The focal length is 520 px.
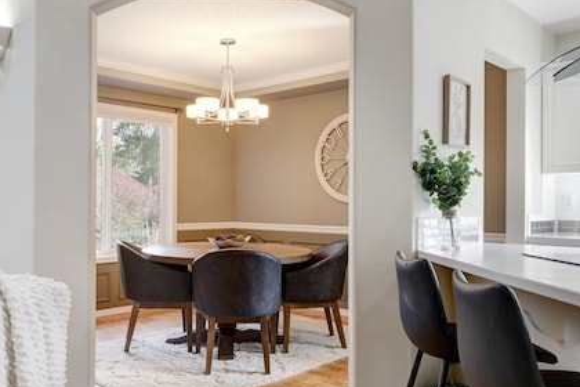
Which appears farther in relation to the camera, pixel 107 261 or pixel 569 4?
pixel 107 261

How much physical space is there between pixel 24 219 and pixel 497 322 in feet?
6.97

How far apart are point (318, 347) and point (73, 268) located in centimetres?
233

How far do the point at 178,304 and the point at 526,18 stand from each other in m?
3.15

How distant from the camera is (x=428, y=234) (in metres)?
2.61

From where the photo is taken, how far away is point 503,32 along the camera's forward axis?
348cm

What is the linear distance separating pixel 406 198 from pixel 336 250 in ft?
5.64

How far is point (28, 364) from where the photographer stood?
4.43ft

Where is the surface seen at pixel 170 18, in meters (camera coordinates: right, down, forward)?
(-0.88, -1.29, 3.76)

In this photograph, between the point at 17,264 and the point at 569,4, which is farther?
the point at 569,4

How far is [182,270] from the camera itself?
3.76 m

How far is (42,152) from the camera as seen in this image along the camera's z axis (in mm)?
2357

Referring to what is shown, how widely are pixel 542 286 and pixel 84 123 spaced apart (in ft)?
6.55

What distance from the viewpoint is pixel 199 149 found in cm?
608

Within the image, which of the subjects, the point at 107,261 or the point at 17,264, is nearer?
the point at 17,264

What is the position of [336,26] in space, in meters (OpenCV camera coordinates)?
(0.34, -1.28, 4.09)

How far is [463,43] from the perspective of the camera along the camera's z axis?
300cm

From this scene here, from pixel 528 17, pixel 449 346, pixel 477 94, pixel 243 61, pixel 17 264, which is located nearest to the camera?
pixel 449 346

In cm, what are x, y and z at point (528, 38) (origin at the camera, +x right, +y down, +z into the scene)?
(162, -107, 381)

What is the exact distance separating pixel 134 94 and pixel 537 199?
3.88 m

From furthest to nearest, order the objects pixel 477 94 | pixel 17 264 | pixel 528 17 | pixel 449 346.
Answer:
1. pixel 528 17
2. pixel 477 94
3. pixel 17 264
4. pixel 449 346

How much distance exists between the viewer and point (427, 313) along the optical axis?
1.92 meters

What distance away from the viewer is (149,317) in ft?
16.6
